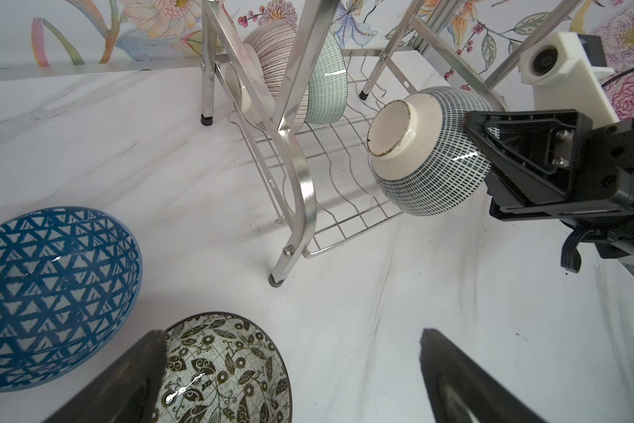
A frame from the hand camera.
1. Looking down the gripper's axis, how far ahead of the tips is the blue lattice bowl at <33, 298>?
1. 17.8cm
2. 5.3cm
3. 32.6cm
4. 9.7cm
4.
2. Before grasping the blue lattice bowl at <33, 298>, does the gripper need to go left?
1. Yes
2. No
1.
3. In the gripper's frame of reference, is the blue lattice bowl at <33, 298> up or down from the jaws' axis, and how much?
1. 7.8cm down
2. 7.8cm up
1.
